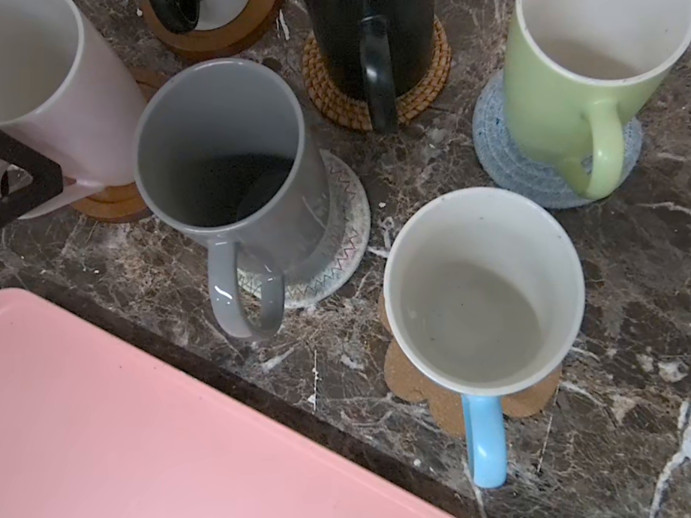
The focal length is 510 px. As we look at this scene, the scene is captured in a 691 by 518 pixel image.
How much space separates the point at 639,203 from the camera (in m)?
0.311

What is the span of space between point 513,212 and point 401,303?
64 millimetres

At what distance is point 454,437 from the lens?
295 mm

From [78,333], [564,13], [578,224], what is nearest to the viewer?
[564,13]

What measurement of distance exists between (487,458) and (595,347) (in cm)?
13.7

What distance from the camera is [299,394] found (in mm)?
318

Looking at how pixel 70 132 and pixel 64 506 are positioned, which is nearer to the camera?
pixel 70 132

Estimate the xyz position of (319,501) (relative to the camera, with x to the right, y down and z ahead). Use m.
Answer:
(-0.014, 0.135, 0.296)

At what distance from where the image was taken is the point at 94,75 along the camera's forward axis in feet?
0.926

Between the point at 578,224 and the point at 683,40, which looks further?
the point at 578,224

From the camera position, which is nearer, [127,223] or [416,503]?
[416,503]

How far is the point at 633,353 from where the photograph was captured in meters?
0.289

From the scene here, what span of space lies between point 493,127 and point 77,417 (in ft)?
1.066

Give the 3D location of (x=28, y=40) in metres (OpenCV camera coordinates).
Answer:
(-0.183, -0.118, 0.311)

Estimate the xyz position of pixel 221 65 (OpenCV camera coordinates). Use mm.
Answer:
(-56, -84, 243)

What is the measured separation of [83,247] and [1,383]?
9.8cm

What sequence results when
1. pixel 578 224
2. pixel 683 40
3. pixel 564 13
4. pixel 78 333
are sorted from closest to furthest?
1. pixel 683 40
2. pixel 564 13
3. pixel 578 224
4. pixel 78 333

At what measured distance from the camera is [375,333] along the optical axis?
31.9 centimetres

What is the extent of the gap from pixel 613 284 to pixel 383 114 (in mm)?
171

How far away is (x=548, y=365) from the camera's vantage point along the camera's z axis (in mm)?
193

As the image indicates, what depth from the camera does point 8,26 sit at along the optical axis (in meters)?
0.304

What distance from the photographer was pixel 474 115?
34.0 cm

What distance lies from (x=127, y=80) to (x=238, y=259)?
147mm
